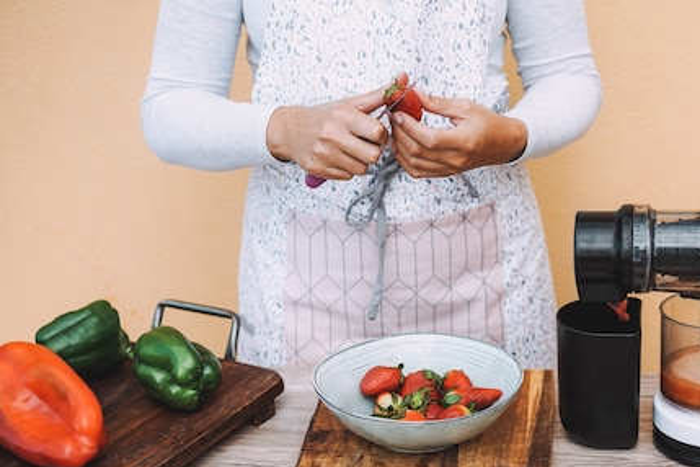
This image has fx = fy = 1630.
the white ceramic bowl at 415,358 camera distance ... 172 centimetres
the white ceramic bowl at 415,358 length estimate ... 21 centimetres
